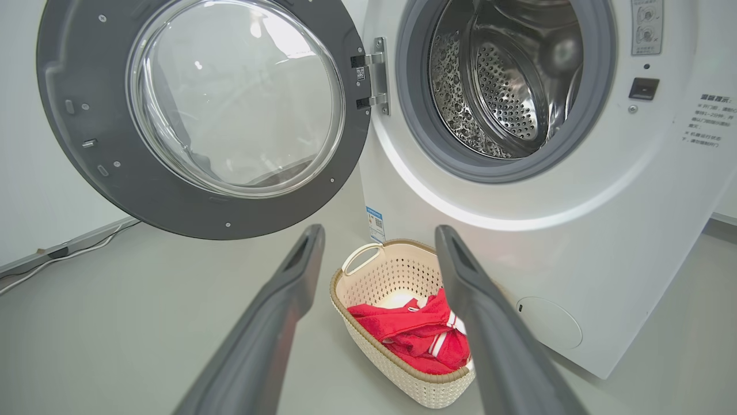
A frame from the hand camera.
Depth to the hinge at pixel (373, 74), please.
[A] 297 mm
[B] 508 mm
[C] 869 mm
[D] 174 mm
B
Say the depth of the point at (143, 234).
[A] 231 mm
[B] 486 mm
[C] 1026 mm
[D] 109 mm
C
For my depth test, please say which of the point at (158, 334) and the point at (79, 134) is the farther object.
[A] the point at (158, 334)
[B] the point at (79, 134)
A
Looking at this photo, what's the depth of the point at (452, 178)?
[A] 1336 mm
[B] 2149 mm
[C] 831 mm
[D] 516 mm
D
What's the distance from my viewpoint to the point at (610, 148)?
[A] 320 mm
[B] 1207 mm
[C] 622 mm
A
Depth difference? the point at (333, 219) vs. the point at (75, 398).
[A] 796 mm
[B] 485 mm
B
